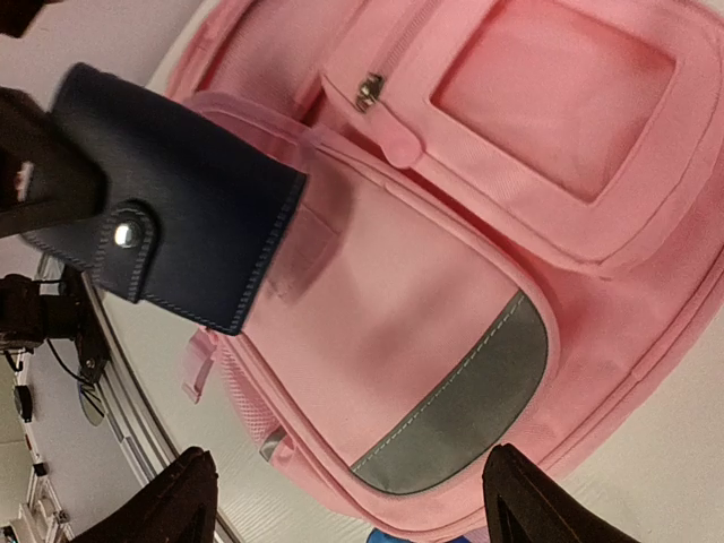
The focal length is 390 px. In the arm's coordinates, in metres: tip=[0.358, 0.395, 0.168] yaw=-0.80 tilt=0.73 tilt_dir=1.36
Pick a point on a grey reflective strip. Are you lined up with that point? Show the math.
Grey reflective strip: pixel (464, 417)
Spot straight below the gripper: (422, 419)
Offset right in the image ≈ 0.017 m
Offset up in the image ≈ 0.002 m
Image right, in the arm's axes = (cos(yaw), sin(yaw)) = (cos(-0.80), sin(-0.80)) = (0.697, -0.717)
Image up, in the arm's axes = (-sin(yaw), cos(yaw)) = (0.717, 0.697)
Move = offset right · image right + offset up · image up = 0.017 · (0.697, -0.717) + 0.002 · (0.717, 0.697) = (0.013, -0.011) m
Goal = tip + move = (0.358, 0.395) + (0.013, -0.011) = (0.371, 0.384) m
Length of the move = √(0.013² + (-0.011)²) = 0.017 m
Lined up (within 0.02 m)? 0.017 < 0.02, so yes
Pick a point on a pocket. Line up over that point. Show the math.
Pocket: pixel (559, 115)
Spot straight below the gripper: (422, 419)
Offset right in the image ≈ 0.060 m
Offset up in the image ≈ 0.110 m
Image right, in the arm's axes = (cos(yaw), sin(yaw)) = (cos(-0.80), sin(-0.80)) = (0.697, -0.717)
Image up, in the arm's axes = (-sin(yaw), cos(yaw)) = (0.717, 0.697)
Move = offset right · image right + offset up · image up = 0.060 · (0.697, -0.717) + 0.110 · (0.717, 0.697) = (0.121, 0.034) m
Goal = tip + move = (0.358, 0.395) + (0.121, 0.034) = (0.479, 0.429) m
Length of the move = √(0.121² + 0.034²) = 0.126 m
Lined up already (within 0.02 m)? 0.126 ≥ 0.02, so no
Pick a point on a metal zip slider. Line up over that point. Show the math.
Metal zip slider: pixel (370, 89)
Spot straight below the gripper: (422, 419)
Offset right in the image ≈ -0.014 m
Offset up in the image ≈ 0.133 m
Image right, in the arm's axes = (cos(yaw), sin(yaw)) = (cos(-0.80), sin(-0.80)) = (0.697, -0.717)
Image up, in the arm's axes = (-sin(yaw), cos(yaw)) = (0.717, 0.697)
Move = offset right · image right + offset up · image up = -0.014 · (0.697, -0.717) + 0.133 · (0.717, 0.697) = (0.086, 0.103) m
Goal = tip + move = (0.358, 0.395) + (0.086, 0.103) = (0.444, 0.498) m
Length of the move = √(0.086² + 0.103²) = 0.134 m
Lined up already (within 0.02 m)? 0.134 ≥ 0.02, so no
